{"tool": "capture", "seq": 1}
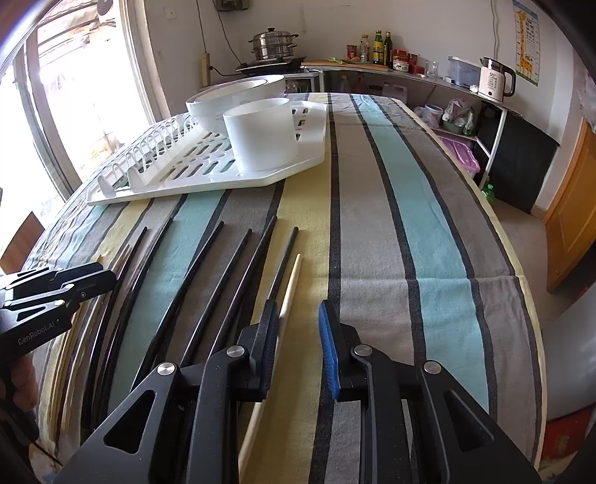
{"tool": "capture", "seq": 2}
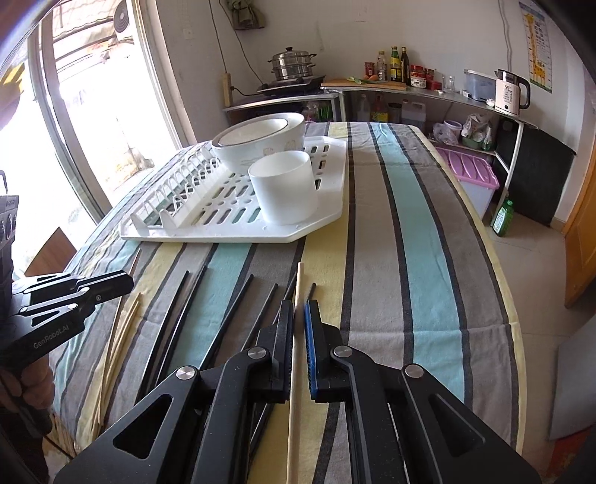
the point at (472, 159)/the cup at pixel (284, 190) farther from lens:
the point at (472, 159)
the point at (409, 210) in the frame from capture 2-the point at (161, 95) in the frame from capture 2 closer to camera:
the point at (409, 210) in the frame from capture 2
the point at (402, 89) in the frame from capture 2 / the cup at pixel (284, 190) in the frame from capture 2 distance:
1030 millimeters
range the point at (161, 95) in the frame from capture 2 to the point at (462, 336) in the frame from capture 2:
1468 millimeters
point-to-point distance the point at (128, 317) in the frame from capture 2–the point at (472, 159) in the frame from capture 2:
1630 millimeters
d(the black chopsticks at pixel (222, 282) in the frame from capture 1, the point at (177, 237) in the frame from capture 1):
71 millimeters
